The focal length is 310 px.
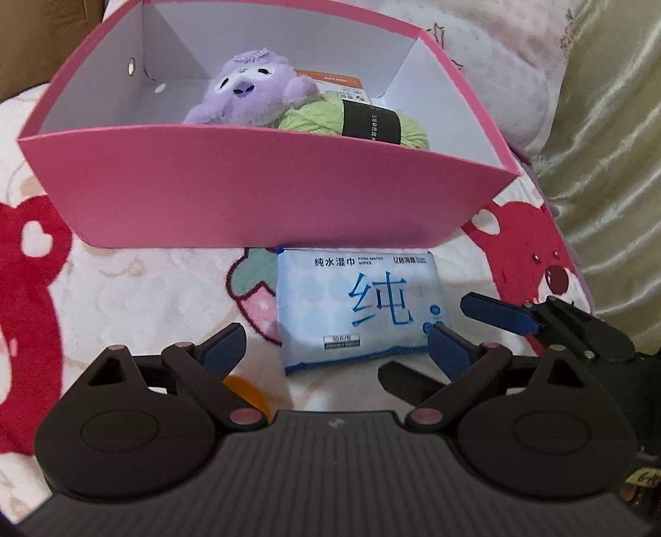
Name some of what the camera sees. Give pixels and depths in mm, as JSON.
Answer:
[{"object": "glossy plastic wipes pack", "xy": [355, 310], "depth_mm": 186}, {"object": "fleecy printed blanket", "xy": [124, 289], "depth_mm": 165}, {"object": "fuzzy plush toy", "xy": [244, 95], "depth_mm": 189}, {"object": "matt pink cardboard box", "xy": [265, 198], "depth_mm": 154}]

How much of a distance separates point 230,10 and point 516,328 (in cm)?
33.9

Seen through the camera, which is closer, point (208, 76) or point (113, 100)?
point (113, 100)

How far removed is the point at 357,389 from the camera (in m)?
0.18

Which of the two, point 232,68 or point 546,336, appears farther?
point 232,68

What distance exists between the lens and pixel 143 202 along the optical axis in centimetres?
13.7

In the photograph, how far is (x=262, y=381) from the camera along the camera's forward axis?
16.7 centimetres

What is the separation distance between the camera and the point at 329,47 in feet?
0.84

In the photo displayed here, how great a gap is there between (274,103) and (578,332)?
0.825 feet

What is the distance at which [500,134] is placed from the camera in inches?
7.03

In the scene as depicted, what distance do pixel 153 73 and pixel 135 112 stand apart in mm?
58

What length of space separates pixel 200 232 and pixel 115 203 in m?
0.06

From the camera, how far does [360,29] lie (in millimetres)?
239

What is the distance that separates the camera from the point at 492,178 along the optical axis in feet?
0.54

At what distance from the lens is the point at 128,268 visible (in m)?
0.17

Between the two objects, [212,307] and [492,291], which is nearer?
[212,307]

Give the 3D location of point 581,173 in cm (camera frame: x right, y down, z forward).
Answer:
(58.5, -19.3, 53.6)

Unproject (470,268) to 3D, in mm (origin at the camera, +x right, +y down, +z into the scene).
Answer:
(120, 12, 252)
